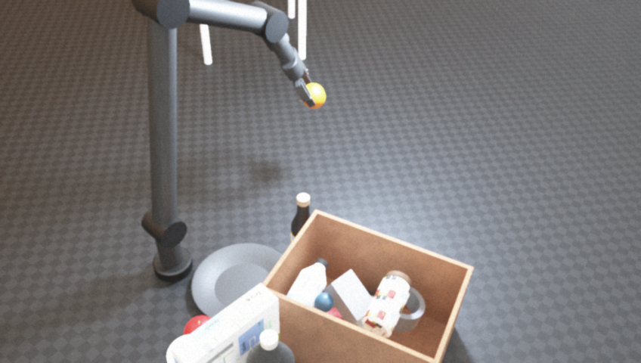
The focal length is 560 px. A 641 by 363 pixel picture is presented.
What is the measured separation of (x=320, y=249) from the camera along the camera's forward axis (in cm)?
139.0

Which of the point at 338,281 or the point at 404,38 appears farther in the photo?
the point at 404,38

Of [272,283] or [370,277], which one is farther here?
[370,277]

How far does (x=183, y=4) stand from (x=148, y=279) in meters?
0.723

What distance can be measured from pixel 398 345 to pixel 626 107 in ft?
5.087

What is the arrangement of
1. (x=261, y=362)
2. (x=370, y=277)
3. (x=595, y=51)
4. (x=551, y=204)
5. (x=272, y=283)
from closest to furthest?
(x=261, y=362), (x=272, y=283), (x=370, y=277), (x=551, y=204), (x=595, y=51)

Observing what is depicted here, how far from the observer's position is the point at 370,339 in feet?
3.520

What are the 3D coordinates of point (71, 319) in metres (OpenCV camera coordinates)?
(-0.595, 0.329, 1.333)

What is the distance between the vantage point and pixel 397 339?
4.305 ft

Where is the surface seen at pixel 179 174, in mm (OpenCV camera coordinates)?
(-438, -22, 1734)

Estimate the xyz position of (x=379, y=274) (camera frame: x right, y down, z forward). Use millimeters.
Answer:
(143, 225, 1345)

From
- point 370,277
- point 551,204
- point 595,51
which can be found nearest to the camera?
point 370,277

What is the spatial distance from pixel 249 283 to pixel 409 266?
1.365ft

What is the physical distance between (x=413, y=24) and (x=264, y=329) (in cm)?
186.2

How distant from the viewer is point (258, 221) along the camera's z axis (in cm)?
159.1

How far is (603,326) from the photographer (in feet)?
4.461

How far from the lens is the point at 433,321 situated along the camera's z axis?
1353 mm

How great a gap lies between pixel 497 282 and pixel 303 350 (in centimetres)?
56.1

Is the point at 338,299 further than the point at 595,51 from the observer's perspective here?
No

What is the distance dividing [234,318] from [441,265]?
480 millimetres

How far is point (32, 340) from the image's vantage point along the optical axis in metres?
1.288

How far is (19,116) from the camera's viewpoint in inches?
76.35

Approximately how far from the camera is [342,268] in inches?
54.90
